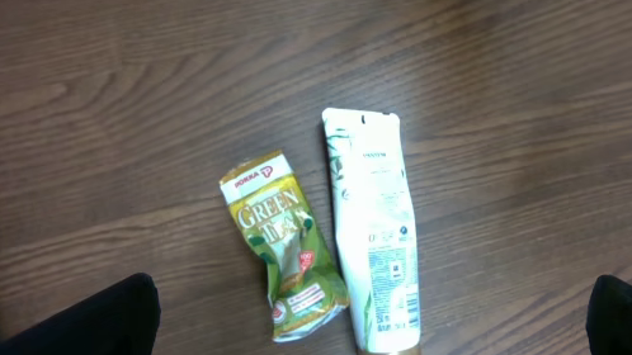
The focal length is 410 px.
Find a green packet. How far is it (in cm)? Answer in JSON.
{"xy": [307, 294], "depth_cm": 28.1}
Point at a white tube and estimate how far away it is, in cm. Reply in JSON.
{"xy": [375, 225], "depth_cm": 31.8}
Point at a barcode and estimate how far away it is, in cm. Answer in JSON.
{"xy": [411, 296], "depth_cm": 30.9}
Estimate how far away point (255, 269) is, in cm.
33.5
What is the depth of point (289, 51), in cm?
36.5
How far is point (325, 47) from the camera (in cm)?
36.9
